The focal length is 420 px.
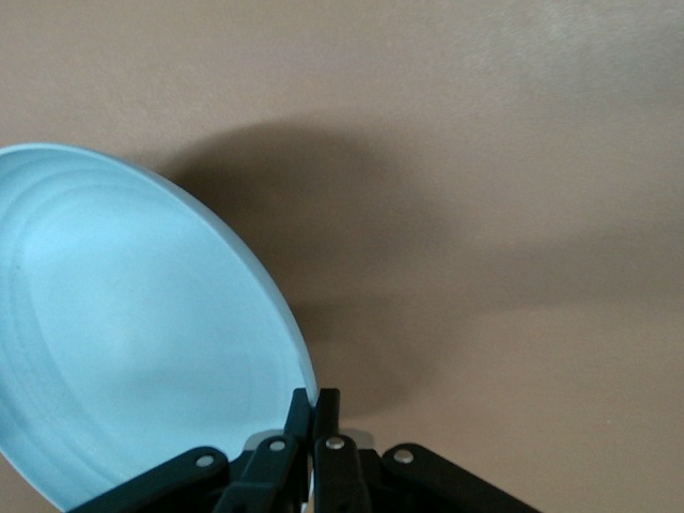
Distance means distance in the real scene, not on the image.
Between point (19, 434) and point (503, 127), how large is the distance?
27.5 centimetres

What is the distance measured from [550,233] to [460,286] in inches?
2.21

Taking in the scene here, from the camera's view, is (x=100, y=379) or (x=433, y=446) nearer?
(x=100, y=379)

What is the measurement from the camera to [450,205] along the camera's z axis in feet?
0.731

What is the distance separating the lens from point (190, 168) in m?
0.233

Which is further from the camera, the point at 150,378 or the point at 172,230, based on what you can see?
the point at 150,378

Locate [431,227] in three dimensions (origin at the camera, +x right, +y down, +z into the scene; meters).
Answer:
(0.048, -0.017, 0.228)

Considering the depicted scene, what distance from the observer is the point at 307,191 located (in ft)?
0.754

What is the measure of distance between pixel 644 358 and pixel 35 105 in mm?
379

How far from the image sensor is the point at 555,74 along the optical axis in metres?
0.195

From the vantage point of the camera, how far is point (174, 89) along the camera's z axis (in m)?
0.219

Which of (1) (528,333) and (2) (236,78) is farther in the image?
(1) (528,333)

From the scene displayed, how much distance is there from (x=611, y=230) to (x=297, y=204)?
0.555ft

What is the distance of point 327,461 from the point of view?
10.8cm

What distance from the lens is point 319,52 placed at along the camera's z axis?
0.670ft

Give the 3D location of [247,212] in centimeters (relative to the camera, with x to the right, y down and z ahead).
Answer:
(-5.6, -2.7, 23.8)

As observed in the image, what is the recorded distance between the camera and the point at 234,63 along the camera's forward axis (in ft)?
0.692

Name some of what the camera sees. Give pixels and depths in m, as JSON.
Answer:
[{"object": "blue plate", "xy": [128, 342], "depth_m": 0.185}]
